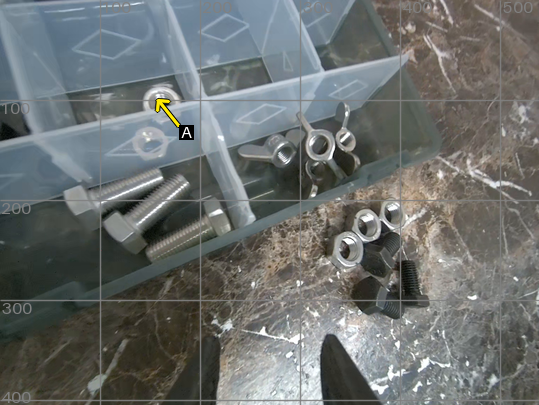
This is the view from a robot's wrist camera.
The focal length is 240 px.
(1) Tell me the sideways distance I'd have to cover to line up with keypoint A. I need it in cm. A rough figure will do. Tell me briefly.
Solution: Looks like 7 cm to the left.
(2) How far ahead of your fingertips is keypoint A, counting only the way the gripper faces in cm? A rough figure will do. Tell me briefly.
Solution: About 12 cm.
